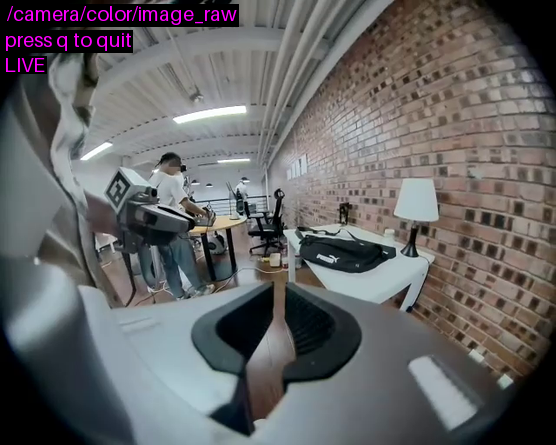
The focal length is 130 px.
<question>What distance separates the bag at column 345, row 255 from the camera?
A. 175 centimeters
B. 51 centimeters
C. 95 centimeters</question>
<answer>B</answer>
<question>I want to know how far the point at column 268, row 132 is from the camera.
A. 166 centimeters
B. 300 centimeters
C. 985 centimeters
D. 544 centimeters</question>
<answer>B</answer>
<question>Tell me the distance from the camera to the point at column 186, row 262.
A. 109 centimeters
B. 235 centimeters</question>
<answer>A</answer>
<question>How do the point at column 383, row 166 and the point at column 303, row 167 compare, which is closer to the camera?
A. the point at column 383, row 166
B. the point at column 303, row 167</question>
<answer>A</answer>
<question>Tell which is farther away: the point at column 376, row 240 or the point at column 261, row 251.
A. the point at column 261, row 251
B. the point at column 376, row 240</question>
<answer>A</answer>
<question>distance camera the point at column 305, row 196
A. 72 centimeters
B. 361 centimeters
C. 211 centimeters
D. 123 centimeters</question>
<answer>C</answer>
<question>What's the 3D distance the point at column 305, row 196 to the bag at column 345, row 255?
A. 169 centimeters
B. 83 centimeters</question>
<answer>A</answer>
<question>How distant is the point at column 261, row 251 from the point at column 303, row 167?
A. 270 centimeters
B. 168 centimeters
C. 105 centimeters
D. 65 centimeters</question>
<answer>B</answer>
